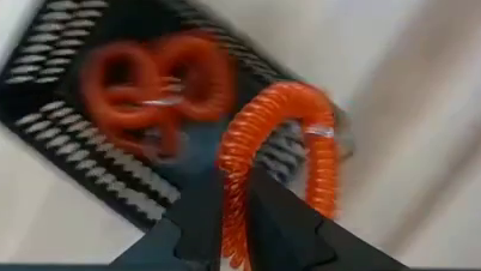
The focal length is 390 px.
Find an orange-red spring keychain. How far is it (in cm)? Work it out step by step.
Location: (134, 106)
Edges: (87, 107), (234, 86)
Size in the image = sqrt((234 - 87)^2 + (107 - 86)^2) = 148 px
Physical size: about 8.5 cm
Depth = focal length * physical size / size in the image = 390 * 8.5 / 148 = 22.4 cm
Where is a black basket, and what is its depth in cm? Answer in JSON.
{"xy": [110, 2], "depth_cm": 23.4}
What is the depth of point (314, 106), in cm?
11.0
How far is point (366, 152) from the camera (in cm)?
24.1
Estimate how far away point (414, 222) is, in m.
0.25
